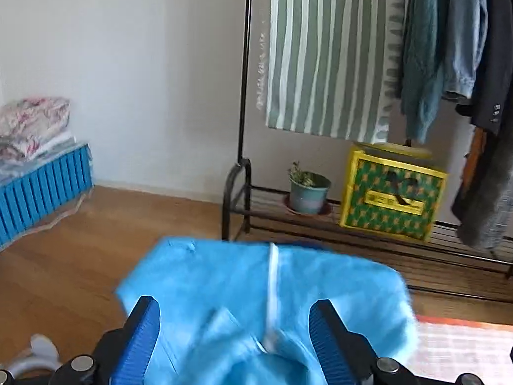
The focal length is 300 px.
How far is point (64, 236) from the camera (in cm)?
132.4
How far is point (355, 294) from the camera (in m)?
0.36
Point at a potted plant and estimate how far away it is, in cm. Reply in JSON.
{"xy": [308, 186], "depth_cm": 103.2}
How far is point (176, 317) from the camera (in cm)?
33.0
